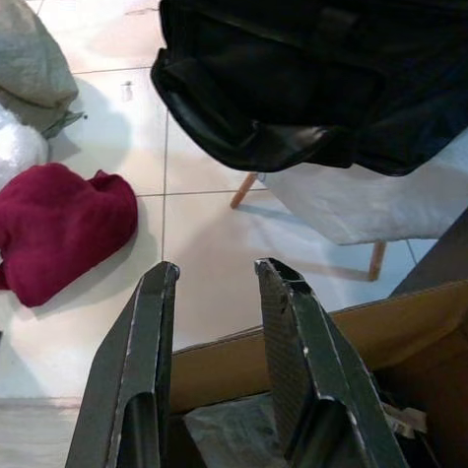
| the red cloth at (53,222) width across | 32.2 cm |
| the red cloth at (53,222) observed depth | 81.6 cm |
